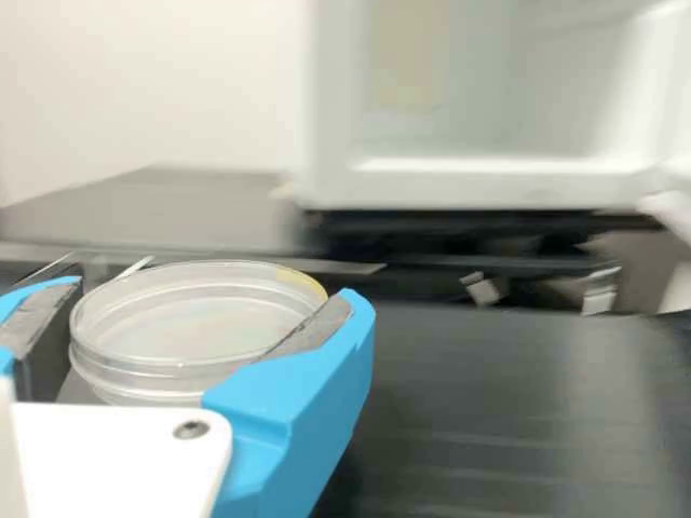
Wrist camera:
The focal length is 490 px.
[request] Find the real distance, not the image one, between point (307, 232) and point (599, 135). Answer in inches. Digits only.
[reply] 12.2
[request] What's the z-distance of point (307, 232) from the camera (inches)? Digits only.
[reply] 17.9
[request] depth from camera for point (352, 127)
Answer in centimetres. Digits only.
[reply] 36.3
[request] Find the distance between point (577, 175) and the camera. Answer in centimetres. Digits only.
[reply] 39.6
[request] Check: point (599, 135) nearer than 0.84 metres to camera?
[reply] yes
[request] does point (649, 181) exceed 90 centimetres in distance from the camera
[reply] no
